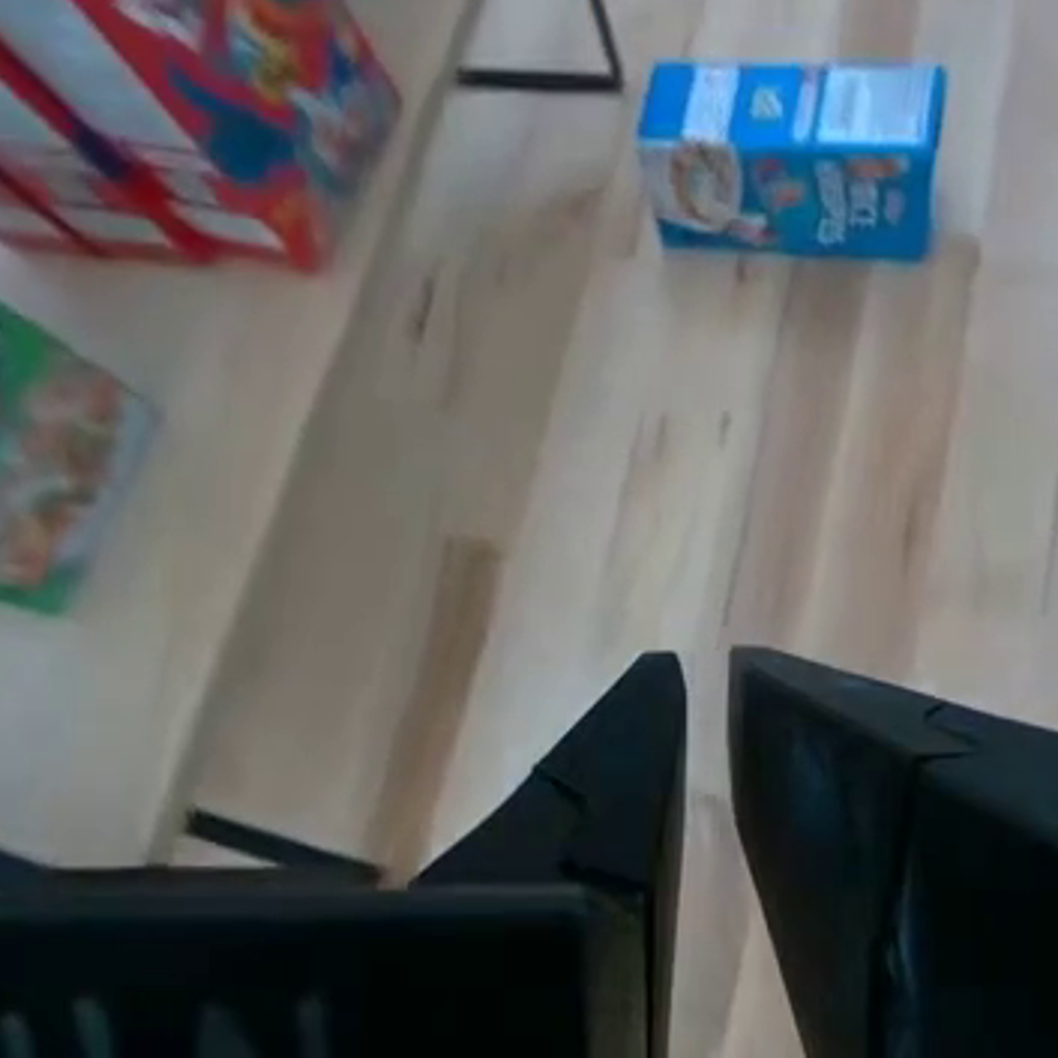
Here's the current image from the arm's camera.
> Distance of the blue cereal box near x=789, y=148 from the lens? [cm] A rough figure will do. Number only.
38
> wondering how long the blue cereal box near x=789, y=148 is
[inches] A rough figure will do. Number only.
5
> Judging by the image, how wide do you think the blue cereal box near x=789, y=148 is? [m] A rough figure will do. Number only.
0.08
